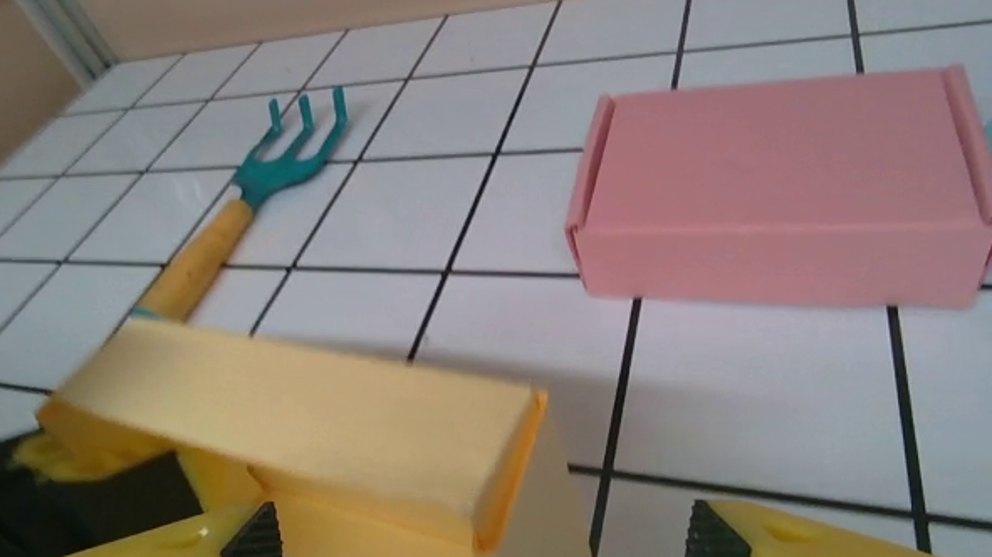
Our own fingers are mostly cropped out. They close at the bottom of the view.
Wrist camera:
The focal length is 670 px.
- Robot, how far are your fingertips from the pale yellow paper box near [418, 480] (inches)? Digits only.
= 2.0
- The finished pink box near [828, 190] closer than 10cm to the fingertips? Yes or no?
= No.
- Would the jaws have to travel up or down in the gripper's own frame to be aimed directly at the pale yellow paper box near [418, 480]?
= down
